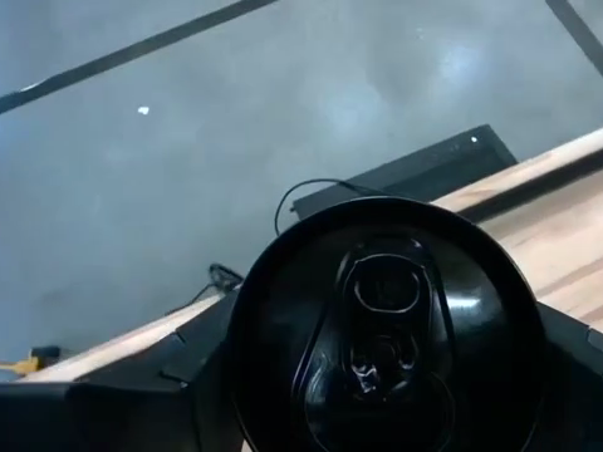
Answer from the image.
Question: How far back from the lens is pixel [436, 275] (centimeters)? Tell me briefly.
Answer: Pixel [436, 275] is at a depth of 7.4 centimetres.

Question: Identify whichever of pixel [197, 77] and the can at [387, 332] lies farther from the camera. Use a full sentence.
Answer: Of pixel [197, 77] and the can at [387, 332], the more remote from the camera is pixel [197, 77].

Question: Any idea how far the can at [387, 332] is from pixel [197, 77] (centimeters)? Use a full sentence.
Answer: A string stretched from the can at [387, 332] to pixel [197, 77] would measure 171.8 centimetres.

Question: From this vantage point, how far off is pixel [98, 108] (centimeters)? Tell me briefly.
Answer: Looking through the camera, pixel [98, 108] is about 165.2 centimetres away.

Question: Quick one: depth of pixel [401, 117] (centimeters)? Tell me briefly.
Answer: The range from the camera to pixel [401, 117] is 145.1 centimetres.

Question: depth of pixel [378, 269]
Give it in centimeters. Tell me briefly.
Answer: The scene depth at pixel [378, 269] is 7.3 centimetres.

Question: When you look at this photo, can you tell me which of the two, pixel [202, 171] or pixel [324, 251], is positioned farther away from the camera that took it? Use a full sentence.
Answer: In terms of distance to the camera, between pixel [202, 171] and pixel [324, 251] the larger belongs to pixel [202, 171].

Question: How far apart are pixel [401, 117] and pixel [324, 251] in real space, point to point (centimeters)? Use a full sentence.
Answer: Taking depth into account, pixel [401, 117] and pixel [324, 251] are 147.3 centimetres apart.

